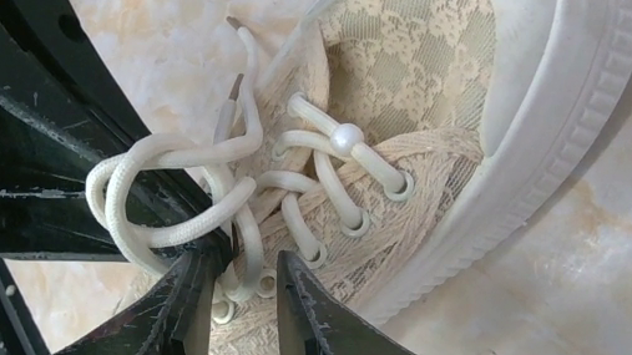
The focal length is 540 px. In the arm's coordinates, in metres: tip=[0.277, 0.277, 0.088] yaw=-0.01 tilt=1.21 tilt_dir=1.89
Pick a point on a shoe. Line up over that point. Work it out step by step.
Shoe: at (424, 108)
Where the gripper would land: (373, 274)
Error right in the picture ≈ 0.041 m
Error up in the picture ≈ 0.046 m
Picture right, in the arm's axes = (cos(yaw), sin(yaw)) = (cos(-0.01), sin(-0.01)) = (1.000, -0.010)
Picture up, in the arm's axes = (-sin(yaw), cos(yaw)) = (0.010, 1.000)
Move = error right × picture right + error up × picture up = 0.041 × (1.000, -0.010) + 0.046 × (0.010, 1.000) = (0.041, 0.046) m
Goal = tip + move = (0.277, 0.277) + (0.041, 0.046) = (0.318, 0.323) m
Distance to move = √(0.041² + 0.046²) = 0.062 m
Already lined up (within 0.02 m)? 0.062 ≥ 0.02, so no
